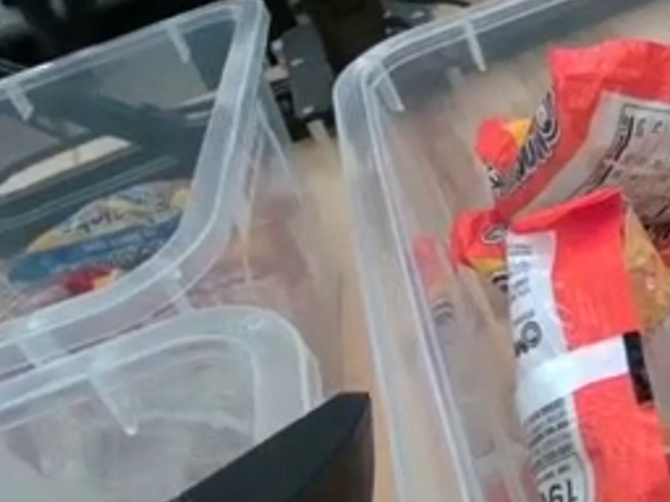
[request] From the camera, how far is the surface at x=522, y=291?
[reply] About 175 millimeters
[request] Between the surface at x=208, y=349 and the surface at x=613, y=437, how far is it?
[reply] About 108 millimeters
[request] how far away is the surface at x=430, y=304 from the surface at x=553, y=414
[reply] About 40 millimeters
